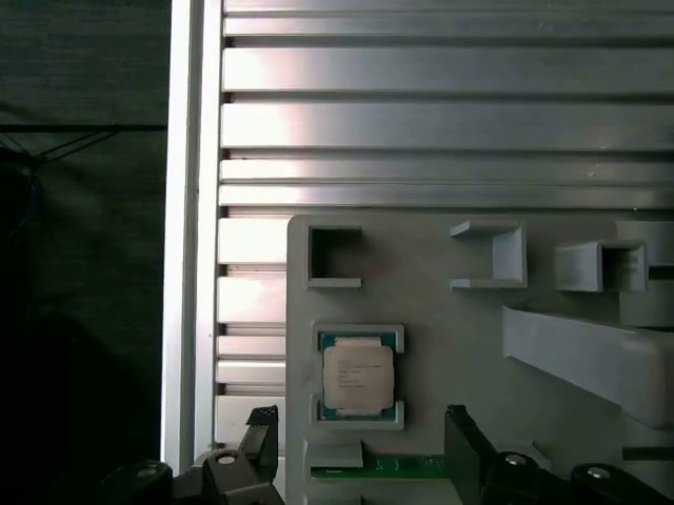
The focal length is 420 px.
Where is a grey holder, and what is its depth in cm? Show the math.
Position in the image: (600, 265)
Edge pixels: (600, 241), (601, 290)
Apparent span = √((601 − 600)² + (290 − 241)²) = 49 px
True span ≈ 2.8 cm
Depth = focal length × true span / apparent span = 420 × 2.8 / 49 = 24.0 cm
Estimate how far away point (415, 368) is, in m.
0.270
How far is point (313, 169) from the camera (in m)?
0.285
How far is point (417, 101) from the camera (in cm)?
28.6
